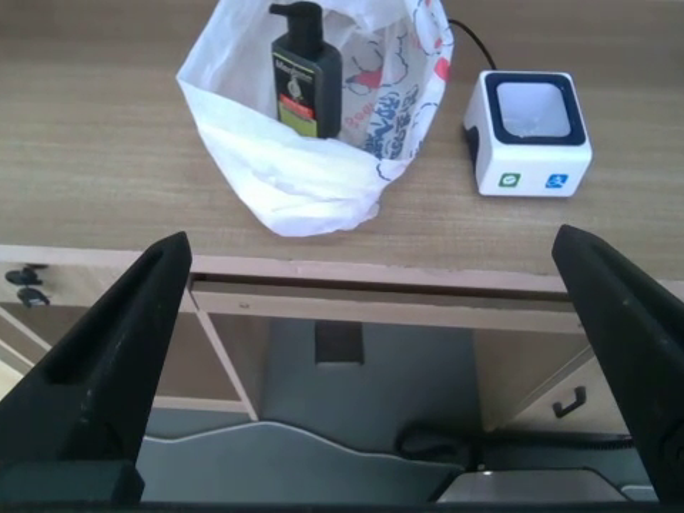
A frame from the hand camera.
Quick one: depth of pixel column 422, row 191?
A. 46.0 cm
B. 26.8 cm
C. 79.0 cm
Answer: A
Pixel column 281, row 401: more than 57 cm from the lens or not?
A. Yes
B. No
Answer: A
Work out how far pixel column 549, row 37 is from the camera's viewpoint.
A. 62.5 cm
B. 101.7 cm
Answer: A
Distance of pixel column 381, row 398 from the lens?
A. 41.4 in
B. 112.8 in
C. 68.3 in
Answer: A
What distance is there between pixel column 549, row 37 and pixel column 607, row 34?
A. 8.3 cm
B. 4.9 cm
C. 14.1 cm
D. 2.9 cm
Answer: A
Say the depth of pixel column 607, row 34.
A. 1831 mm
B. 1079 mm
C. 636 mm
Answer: C
